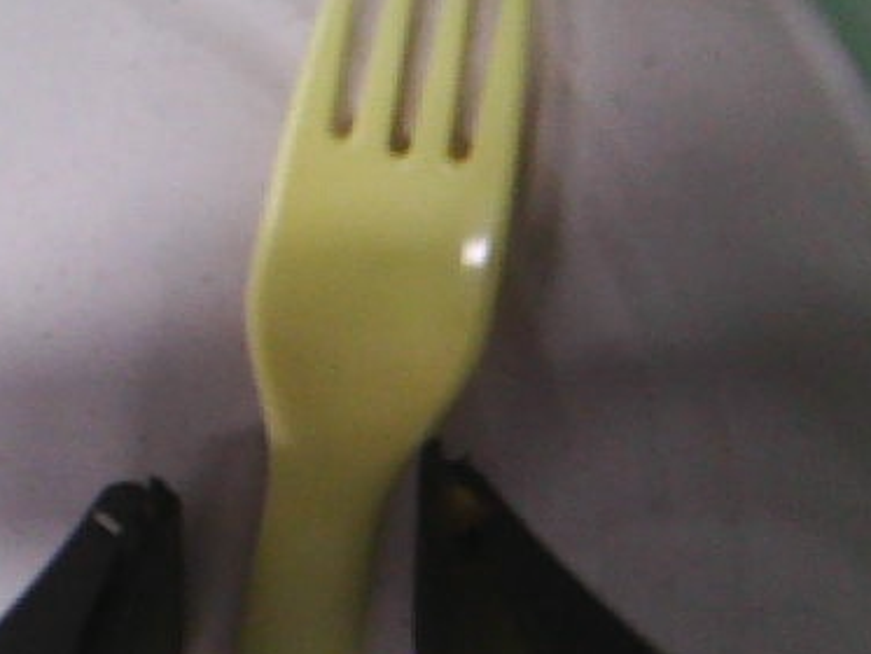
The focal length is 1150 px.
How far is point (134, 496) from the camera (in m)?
0.108
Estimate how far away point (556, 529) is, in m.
0.129
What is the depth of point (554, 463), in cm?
12.8
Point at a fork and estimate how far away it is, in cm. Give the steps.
Location: (388, 199)
Edge pixels: (251, 354), (453, 394)
Apparent size = √((453 − 251)² + (394 − 354)²) = 206 px
Actual size ≈ 2.2 cm
Depth = focal length × actual size / apparent size = 1150 × 2.2 / 206 = 12.3 cm
